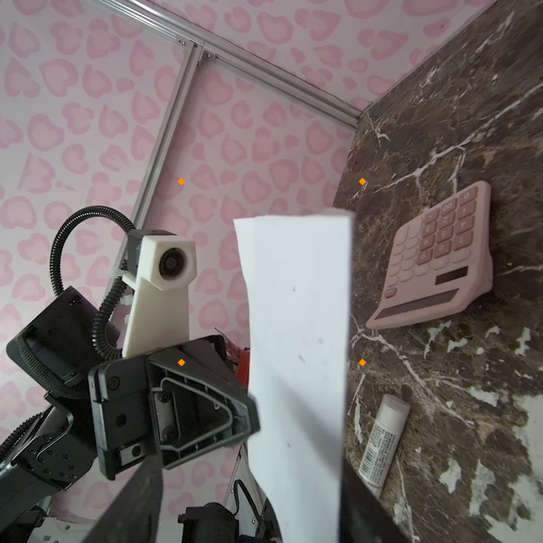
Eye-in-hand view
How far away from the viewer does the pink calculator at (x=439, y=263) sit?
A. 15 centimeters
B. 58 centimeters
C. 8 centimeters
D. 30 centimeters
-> D
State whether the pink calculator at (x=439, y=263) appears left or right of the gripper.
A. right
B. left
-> A
